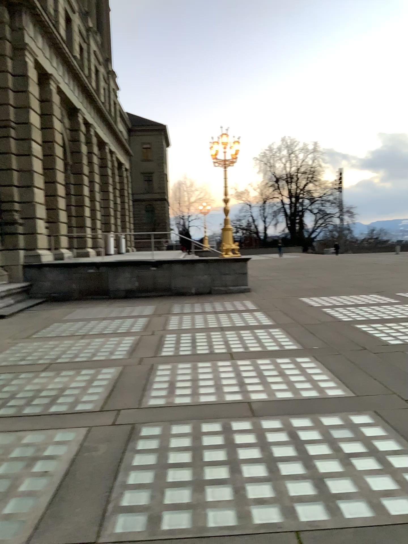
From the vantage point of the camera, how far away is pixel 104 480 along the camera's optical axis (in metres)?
3.18

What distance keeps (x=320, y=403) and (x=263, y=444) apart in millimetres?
1047

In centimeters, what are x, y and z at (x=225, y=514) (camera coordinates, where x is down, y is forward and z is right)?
(148, 271, 13)

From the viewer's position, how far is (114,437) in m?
3.88

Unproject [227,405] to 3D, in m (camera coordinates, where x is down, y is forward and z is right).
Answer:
(1.38, 4.50, 0.24)

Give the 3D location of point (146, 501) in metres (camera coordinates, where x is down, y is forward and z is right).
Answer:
(1.51, 2.91, -0.36)

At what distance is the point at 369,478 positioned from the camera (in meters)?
3.07

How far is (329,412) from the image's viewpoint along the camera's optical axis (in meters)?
4.21

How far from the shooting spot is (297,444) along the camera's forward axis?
142 inches

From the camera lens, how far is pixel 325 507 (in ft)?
9.01

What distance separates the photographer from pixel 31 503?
9.57 ft

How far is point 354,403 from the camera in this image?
4.38 meters

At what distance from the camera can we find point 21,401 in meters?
4.91

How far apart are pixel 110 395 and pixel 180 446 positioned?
1.54 meters
